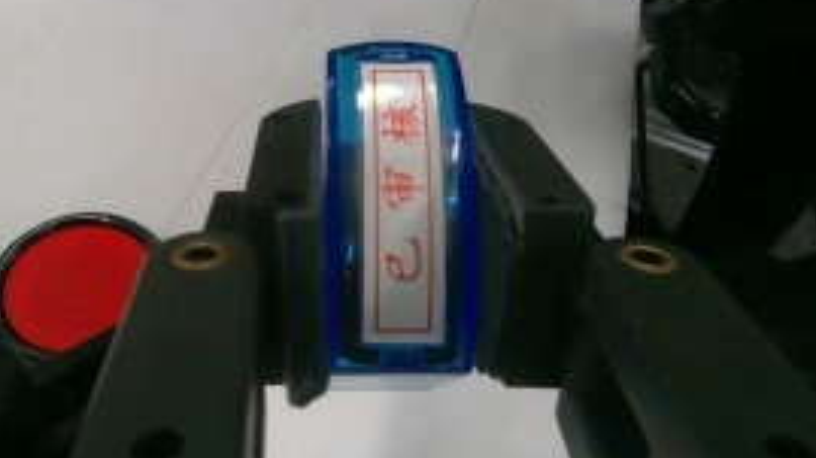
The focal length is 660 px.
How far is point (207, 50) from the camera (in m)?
0.355
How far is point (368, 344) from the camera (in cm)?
10.1
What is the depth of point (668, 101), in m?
0.799
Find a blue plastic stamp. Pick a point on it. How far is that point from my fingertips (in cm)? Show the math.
Where the fingertips would meet: at (371, 193), depth ≈ 10.8 cm
Blue plastic stamp: at (401, 262), depth ≈ 10.0 cm
Forward = object depth − fingertip depth = 10.0 − 10.8 = -0.8 cm
Right of the fingertips ≈ 0.4 cm
Down from the fingertips ≈ 1.1 cm
Straight-line distance = √(forward² + right² + down²) = √((-0.8)² + 0.4² + 1.1²) = 1.4 cm
